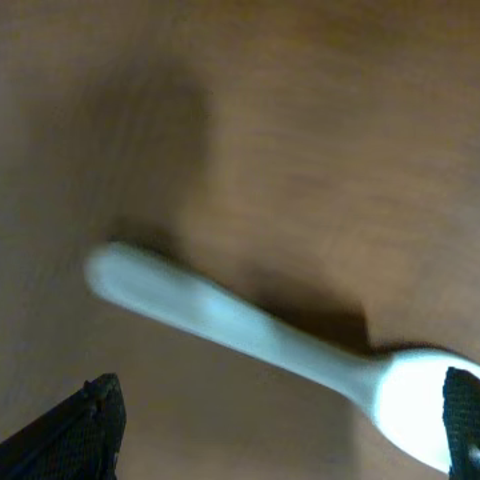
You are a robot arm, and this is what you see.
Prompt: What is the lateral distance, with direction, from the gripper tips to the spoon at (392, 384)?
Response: Best guess: 1.4 inches to the right.

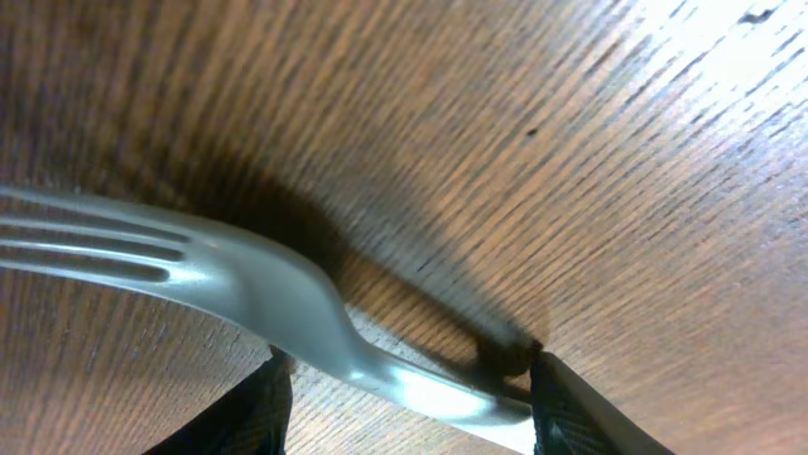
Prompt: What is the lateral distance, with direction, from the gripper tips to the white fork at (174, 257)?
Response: Best guess: 1.5 inches to the left.

